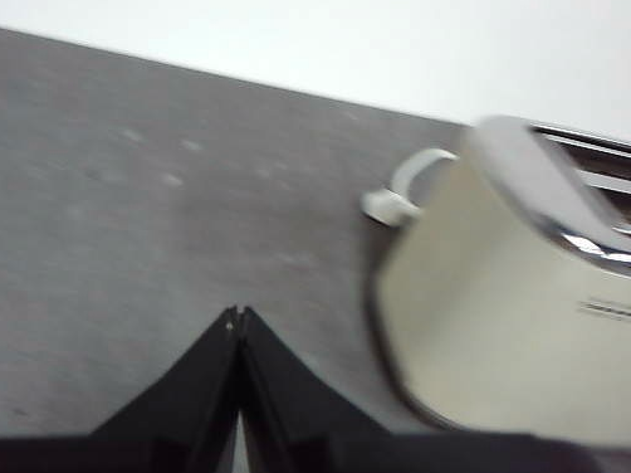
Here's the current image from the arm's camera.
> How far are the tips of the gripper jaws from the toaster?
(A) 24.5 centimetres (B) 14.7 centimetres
A
